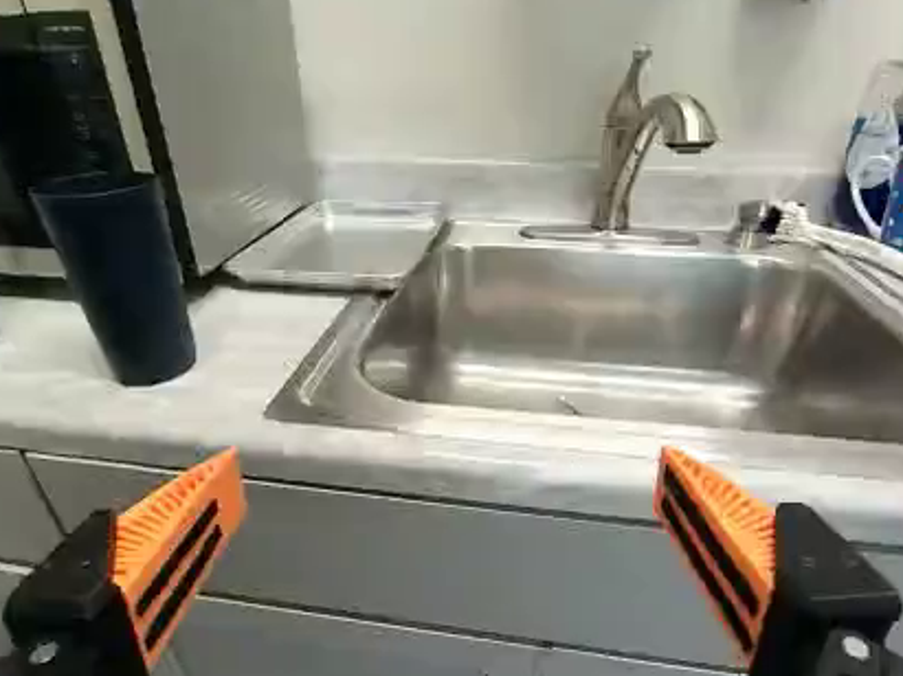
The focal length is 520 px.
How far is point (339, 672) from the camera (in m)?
0.535
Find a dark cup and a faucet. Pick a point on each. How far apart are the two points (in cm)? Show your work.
Dark cup: at (104, 222), depth: about 37.8 cm
Faucet: at (675, 119), depth: about 53.5 cm
Difference in the image plane: about 50.5 cm
Depth difference = 53.5 - 37.8 = 15.7 cm
Straight-line distance = sqrt(difference in the image plane^2 + depth difference^2) = sqrt(50.5^2 + 15.7^2) = 52.9 cm
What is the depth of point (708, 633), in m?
0.408
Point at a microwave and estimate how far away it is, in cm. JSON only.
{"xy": [75, 69], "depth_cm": 45.7}
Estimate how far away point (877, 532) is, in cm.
33.8
